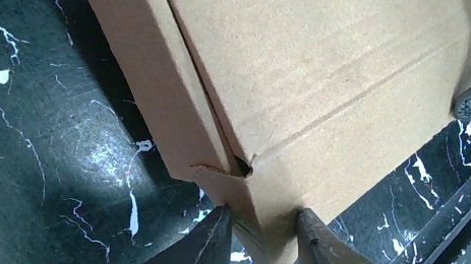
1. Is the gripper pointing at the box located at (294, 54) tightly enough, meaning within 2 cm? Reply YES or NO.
NO
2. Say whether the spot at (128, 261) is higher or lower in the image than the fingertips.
Lower.
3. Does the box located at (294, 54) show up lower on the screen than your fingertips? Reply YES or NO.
NO.
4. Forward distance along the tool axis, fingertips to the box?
Roughly 3.2 cm.
